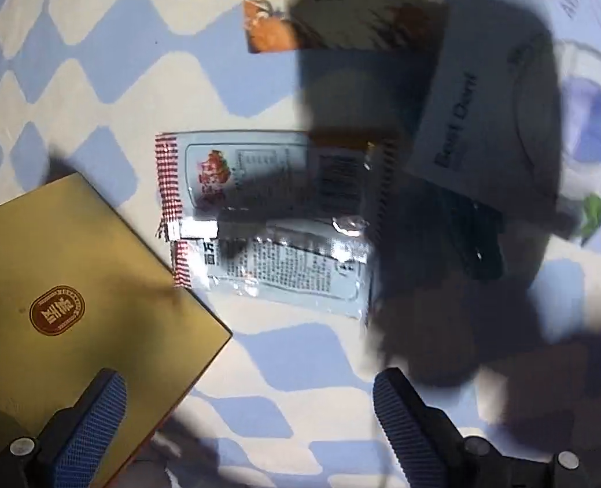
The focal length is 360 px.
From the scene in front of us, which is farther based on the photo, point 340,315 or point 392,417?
point 340,315

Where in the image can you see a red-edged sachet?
(262, 221)

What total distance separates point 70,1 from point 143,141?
84 millimetres

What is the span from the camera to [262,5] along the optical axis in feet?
0.314

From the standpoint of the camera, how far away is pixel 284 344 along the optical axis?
15.7 cm

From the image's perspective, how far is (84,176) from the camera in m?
0.154

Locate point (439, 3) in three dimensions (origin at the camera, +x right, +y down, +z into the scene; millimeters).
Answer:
(42, -69, 80)

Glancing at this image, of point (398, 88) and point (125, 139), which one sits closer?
point (398, 88)

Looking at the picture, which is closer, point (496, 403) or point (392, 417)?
point (392, 417)

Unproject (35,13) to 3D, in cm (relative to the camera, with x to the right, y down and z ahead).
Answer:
(-12.7, -12.6, 11.7)

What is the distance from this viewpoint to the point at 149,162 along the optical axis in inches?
5.40

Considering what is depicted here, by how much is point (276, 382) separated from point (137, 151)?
0.420ft

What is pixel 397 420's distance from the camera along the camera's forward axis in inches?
3.66

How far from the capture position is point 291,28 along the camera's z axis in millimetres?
98

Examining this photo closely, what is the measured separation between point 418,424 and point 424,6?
113mm

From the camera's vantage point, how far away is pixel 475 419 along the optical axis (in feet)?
0.460

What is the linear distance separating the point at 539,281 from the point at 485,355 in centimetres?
3.8

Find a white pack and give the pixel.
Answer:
[458,135]

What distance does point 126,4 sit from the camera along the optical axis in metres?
0.107
